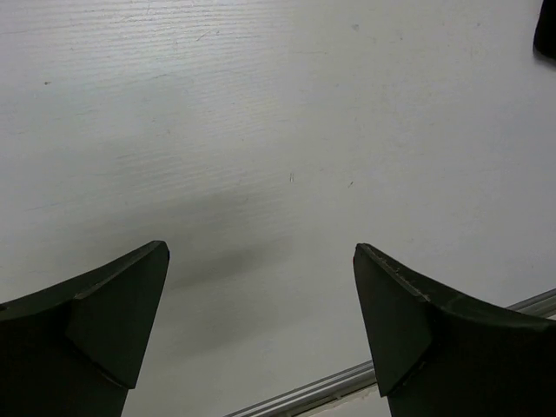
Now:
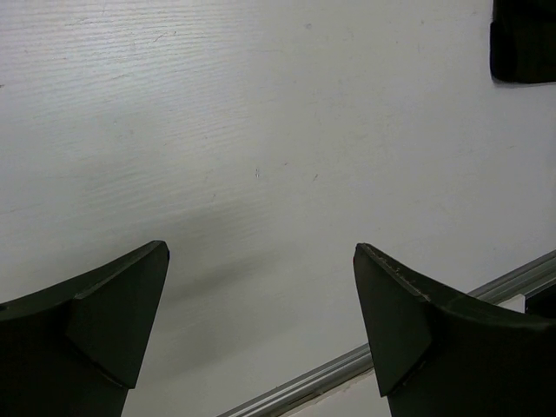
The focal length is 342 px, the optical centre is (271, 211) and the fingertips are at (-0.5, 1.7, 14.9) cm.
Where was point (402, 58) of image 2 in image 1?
[453, 63]
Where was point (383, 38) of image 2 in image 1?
[434, 41]
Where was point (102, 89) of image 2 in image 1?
[142, 87]
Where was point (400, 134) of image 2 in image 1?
[443, 143]
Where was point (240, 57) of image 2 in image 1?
[282, 59]
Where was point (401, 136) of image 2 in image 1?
[443, 145]
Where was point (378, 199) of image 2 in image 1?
[413, 209]
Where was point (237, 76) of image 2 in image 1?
[278, 78]
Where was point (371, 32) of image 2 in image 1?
[422, 35]
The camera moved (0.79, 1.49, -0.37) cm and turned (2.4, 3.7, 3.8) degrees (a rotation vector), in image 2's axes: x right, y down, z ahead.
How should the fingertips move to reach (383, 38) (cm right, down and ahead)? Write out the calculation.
In image 1: (434, 41)
Lens distortion: small
Corrected for the turn = (434, 41) rotated by (-2.4, -3.7, -3.8) degrees = (394, 54)
Shift in y = 54 - 38 = 16 px
Pixels from centre = 54 - 211 = -157 px
Depth = (focal length * move down - pixels from centre * move ahead) / shift = (342 * 1.49 - (-157) * (-0.37)) / 16 = (509.58 - 58.09) / 16 = 451.49 / 16 = 28.2 cm
Right of the camera: about 9.4 cm
Down from the camera: about -14.4 cm
Offset = (right, down, depth) - fingertips = (9.4, -14.4, 28.2) - (-0.5, 1.7, 14.9) = (9.9, -16.1, 13.3) cm
Would the fingertips close on that exact spot? no
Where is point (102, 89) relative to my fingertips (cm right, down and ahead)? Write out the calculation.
In image 1: (142, 87)
Lens distortion: small, but the parallax is too slight for a reliable depth
Depth: about 21.6 cm
Right of the camera: about -10.8 cm
Down from the camera: about -7.8 cm
Offset = (right, down, depth) - fingertips = (-10.8, -7.8, 21.6) - (-0.5, 1.7, 14.9) = (-10.3, -9.5, 6.7) cm
Would the fingertips close on that exact spot? no
